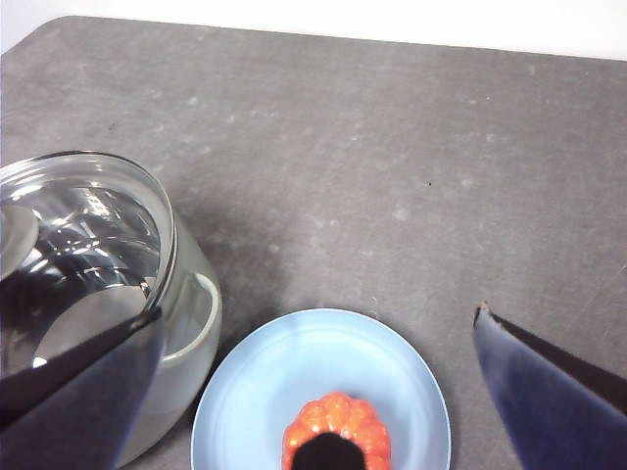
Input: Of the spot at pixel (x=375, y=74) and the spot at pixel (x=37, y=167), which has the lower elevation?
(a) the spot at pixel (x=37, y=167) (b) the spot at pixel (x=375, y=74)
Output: (b) the spot at pixel (x=375, y=74)
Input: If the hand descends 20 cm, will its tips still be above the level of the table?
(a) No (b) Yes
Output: (b) Yes
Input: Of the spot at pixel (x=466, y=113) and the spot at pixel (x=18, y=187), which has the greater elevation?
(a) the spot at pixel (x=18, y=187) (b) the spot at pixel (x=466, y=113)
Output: (a) the spot at pixel (x=18, y=187)
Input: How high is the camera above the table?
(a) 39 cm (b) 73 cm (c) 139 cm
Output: (a) 39 cm
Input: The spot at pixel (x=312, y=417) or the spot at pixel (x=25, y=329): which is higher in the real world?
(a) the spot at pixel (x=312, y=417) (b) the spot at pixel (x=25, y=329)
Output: (a) the spot at pixel (x=312, y=417)
